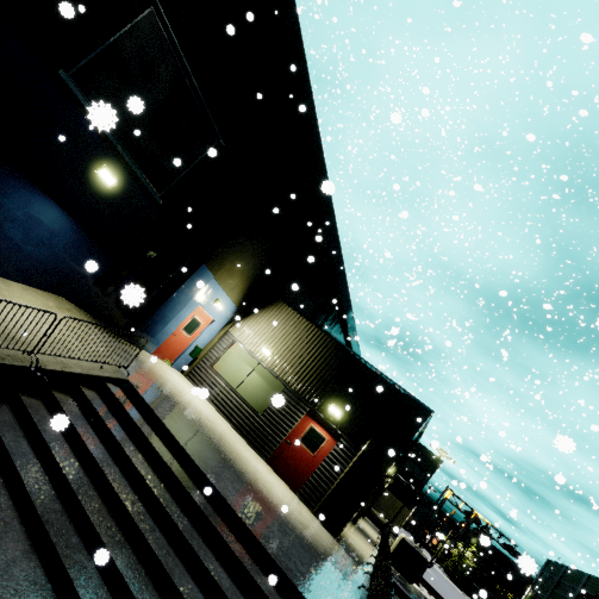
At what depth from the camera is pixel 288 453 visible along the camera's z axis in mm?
13490

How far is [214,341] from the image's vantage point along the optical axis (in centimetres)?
1575

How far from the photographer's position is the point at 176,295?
12.5 metres

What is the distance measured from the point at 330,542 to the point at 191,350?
8.27 metres

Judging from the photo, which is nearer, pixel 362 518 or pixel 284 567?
pixel 284 567

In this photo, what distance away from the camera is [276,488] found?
11.3 metres

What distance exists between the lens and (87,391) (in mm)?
7421

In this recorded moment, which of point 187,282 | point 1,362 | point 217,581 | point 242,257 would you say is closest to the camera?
point 217,581

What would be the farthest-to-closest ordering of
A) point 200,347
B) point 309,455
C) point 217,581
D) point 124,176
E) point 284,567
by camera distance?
point 200,347 > point 309,455 > point 124,176 > point 284,567 > point 217,581

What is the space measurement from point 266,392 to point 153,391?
608cm

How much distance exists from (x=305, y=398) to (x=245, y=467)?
425cm

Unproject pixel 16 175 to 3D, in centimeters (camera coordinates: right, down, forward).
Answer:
(-596, -258, 756)

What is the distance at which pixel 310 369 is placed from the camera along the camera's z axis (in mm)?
14610

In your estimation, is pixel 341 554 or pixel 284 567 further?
pixel 341 554

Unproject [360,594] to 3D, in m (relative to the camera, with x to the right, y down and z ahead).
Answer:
(1.33, 6.67, 8.76)

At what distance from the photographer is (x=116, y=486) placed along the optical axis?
5876 millimetres

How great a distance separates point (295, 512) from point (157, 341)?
7.16 meters

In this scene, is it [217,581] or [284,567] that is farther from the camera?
[284,567]

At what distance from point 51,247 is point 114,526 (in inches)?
263

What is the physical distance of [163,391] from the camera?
10143mm

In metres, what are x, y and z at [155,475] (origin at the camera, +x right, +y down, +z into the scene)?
(-2.61, 3.18, 6.70)

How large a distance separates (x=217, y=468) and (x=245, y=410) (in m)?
6.36

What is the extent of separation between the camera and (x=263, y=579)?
6033mm
